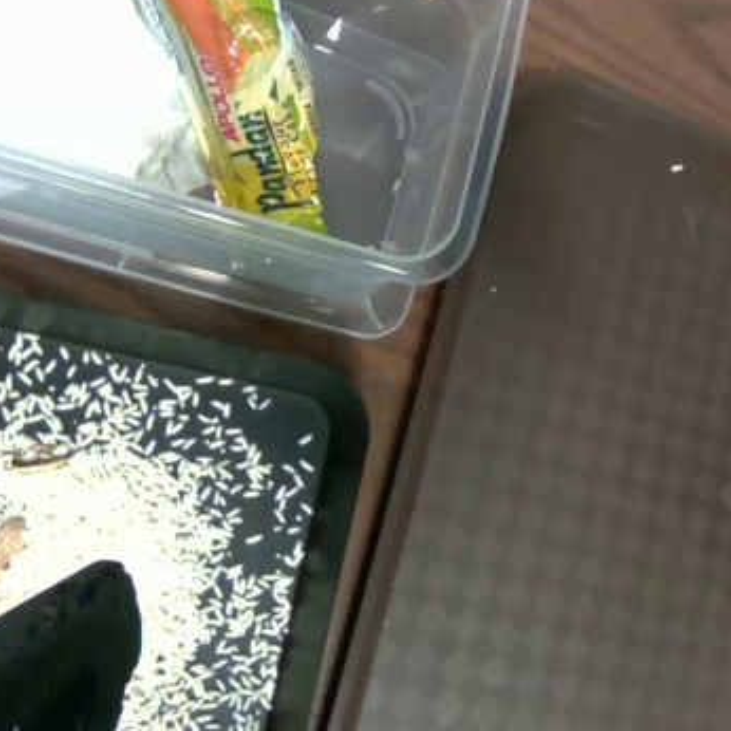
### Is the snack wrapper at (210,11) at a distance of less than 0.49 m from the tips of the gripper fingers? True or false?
True

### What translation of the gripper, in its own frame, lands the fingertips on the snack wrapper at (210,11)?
0.084 m to the left, 0.074 m up and 0.215 m forward

